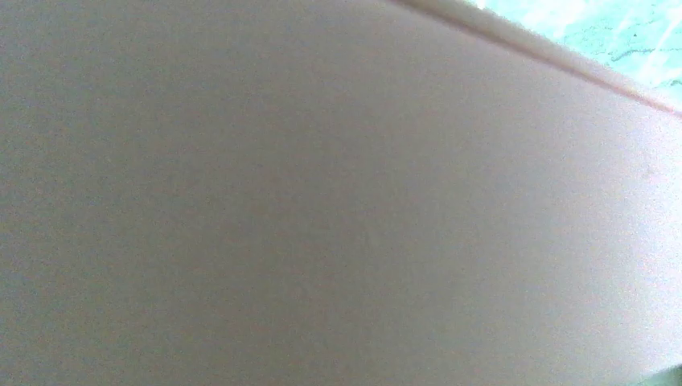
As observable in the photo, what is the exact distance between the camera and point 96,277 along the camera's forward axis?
12 millimetres

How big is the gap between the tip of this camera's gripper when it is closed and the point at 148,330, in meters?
0.131

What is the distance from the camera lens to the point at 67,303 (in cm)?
1.2

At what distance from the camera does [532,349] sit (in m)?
0.031

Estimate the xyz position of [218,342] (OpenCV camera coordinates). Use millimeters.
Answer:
(-8, 9, 20)

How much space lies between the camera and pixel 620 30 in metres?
0.131

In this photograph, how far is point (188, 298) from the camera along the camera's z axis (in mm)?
14

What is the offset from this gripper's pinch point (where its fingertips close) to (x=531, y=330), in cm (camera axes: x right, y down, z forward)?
(2.2, -0.6, -11.8)

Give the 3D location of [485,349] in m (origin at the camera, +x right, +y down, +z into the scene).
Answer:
(0.012, 0.013, 0.029)

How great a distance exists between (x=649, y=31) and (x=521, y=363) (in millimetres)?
151

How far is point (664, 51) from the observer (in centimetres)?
12.1

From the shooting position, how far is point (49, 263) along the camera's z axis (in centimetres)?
1.2

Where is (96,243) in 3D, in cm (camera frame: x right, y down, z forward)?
(-0.9, 0.2, 1.2)

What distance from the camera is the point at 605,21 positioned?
13.5cm

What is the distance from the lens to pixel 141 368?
0.019m
